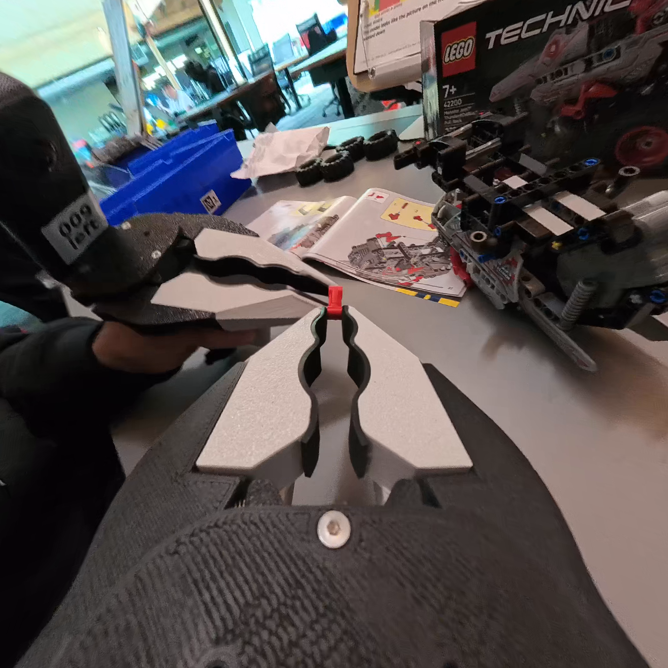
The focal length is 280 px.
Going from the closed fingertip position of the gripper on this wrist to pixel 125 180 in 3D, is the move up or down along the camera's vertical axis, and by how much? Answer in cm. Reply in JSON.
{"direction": "up", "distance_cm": 42.6}

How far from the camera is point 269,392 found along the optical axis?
0.082 meters

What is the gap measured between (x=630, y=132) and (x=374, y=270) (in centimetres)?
22.0

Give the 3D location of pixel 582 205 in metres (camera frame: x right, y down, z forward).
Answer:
(0.124, -0.064, 0.140)

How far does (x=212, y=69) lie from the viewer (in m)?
3.595

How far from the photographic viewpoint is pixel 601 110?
218 millimetres

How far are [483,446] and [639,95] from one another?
0.992 ft

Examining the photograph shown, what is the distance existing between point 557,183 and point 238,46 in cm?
648.7

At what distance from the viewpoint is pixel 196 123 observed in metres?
3.330

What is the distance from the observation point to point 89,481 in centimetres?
22.8

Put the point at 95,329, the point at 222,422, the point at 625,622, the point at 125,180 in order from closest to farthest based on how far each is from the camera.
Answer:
the point at 222,422 → the point at 625,622 → the point at 95,329 → the point at 125,180

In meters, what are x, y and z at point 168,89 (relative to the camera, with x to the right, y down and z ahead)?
(-2.370, -3.506, 4.015)

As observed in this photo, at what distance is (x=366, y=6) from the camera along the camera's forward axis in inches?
15.43

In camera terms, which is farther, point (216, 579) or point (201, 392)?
point (201, 392)

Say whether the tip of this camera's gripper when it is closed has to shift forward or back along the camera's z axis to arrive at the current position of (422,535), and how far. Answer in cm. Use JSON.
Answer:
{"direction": "back", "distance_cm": 10.4}

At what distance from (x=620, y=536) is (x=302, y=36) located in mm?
5331

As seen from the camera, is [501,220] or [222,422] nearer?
[222,422]

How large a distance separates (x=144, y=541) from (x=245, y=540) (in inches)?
0.78

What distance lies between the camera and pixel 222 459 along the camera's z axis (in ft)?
0.212

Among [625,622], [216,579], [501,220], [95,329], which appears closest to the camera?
[216,579]

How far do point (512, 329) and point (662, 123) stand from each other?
0.194m

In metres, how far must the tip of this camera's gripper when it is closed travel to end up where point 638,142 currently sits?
0.281

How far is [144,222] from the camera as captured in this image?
188 millimetres

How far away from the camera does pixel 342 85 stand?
210.3cm

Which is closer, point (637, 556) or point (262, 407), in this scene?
point (262, 407)

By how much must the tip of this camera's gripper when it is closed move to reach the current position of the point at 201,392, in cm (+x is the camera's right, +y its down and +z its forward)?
(-12.0, 6.7, 10.1)

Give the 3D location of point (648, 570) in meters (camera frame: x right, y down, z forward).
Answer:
(0.117, 0.088, 0.104)
